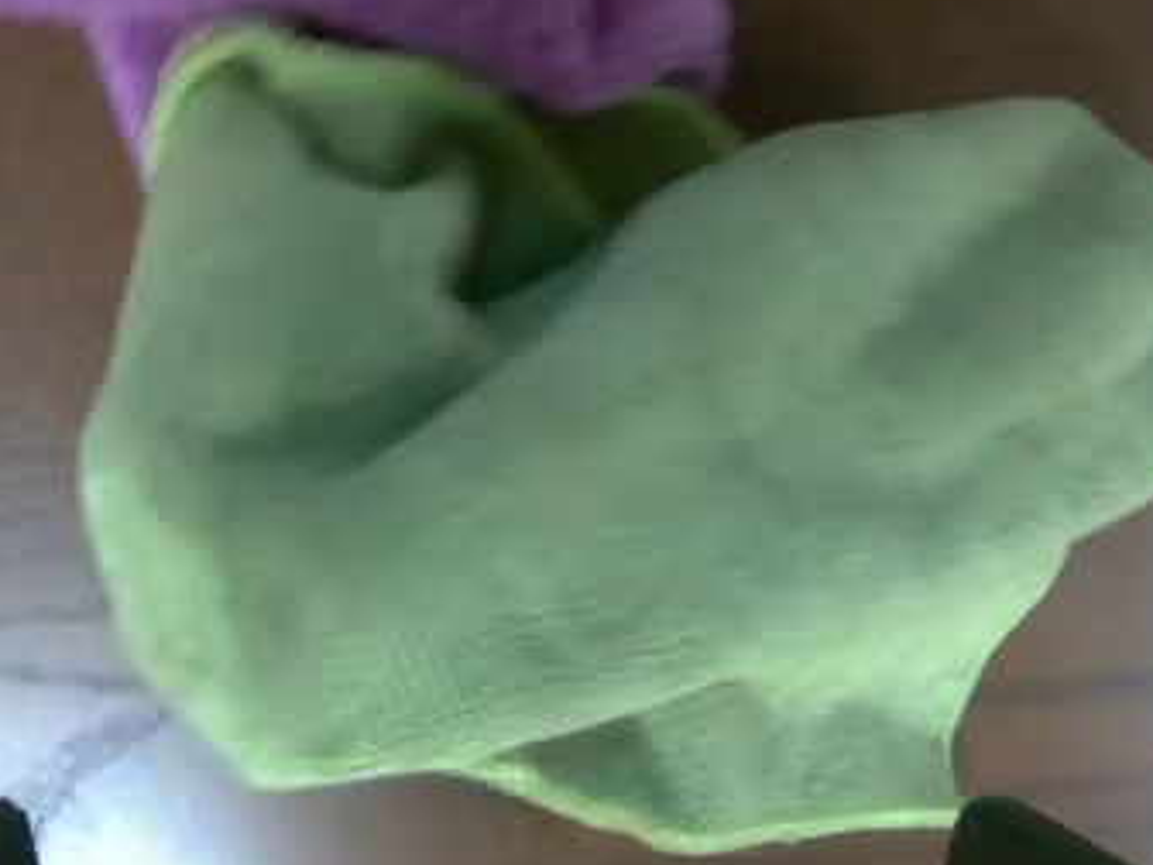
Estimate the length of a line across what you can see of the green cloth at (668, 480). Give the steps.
True size ≈ 11.1 cm
Endpoints: (636, 834), (700, 133)
Size in pixels = √((700 − 636)² + (834 − 133)²) = 704 px
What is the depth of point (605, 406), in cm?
14.3
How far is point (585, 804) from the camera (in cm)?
16.5
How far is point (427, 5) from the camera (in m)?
0.157
